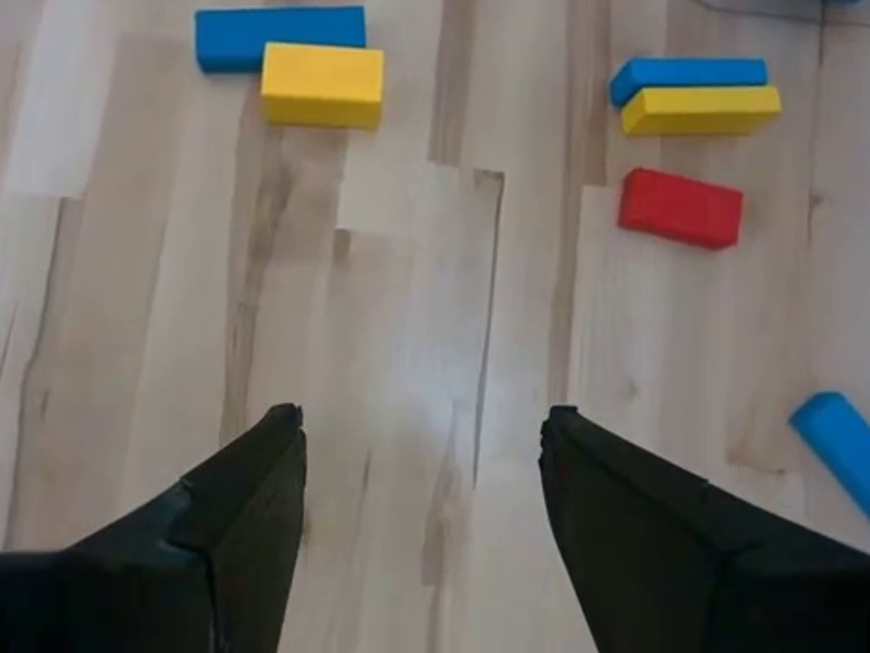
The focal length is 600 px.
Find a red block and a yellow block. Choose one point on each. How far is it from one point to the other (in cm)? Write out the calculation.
Red block: at (686, 210), depth: about 31.5 cm
Yellow block: at (322, 80), depth: about 29.8 cm
Gap in the image plane: about 20.2 cm
Depth gap = 31.5 - 29.8 = 1.7 cm
Straight-line distance = sqrt(gap in the image plane^2 + depth gap^2) = sqrt(20.2^2 + 1.7^2) = 20.3 cm
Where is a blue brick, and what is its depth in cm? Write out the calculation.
Pixel: (646, 72)
Edge pixels: (610, 85), (761, 62)
Apparent size = sqrt((761 - 610)^2 + (85 - 62)^2) = 153 px
True size: about 7.9 cm
Depth = focal length * true size / apparent size = 600 * 7.9 / 153 = 31.0 cm
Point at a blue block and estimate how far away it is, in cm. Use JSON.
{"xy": [830, 423], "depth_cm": 30.3}
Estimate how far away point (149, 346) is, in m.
0.304
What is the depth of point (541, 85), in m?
0.336
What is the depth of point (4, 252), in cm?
30.6
